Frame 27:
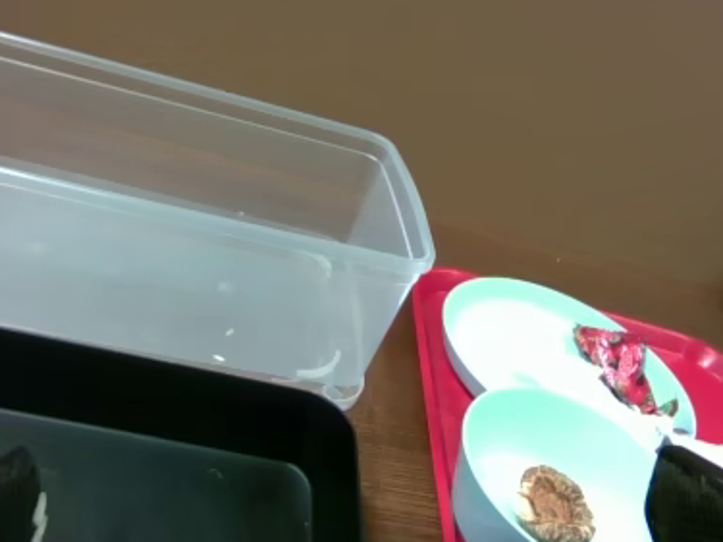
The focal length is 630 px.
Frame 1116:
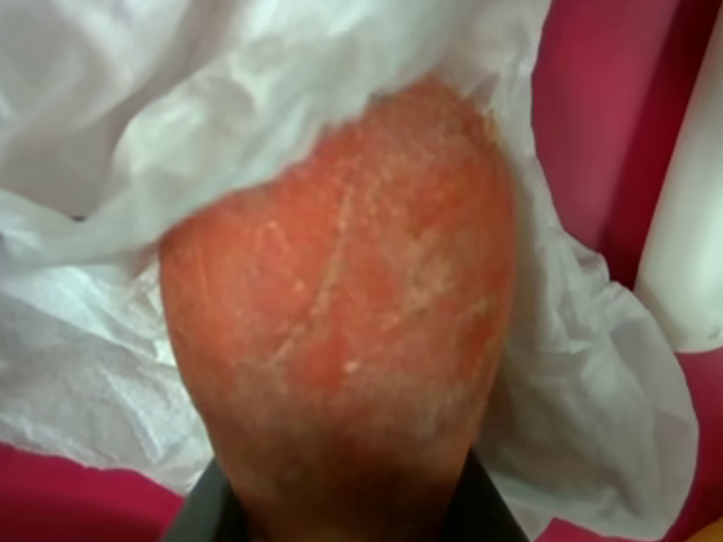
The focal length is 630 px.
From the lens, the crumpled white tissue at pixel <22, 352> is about 88 millimetres away.
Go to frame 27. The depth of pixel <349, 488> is 274 millimetres.
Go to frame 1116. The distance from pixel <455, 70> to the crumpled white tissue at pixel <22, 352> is 70 millimetres.
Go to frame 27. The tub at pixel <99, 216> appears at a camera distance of 280 millimetres.
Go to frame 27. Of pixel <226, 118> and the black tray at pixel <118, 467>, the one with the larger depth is pixel <226, 118>.
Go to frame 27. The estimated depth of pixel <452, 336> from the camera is 440 millimetres.
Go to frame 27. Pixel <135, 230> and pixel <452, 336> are 237 millimetres apart.
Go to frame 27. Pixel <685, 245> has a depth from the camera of 680 millimetres.
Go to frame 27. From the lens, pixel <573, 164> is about 624 millimetres away.
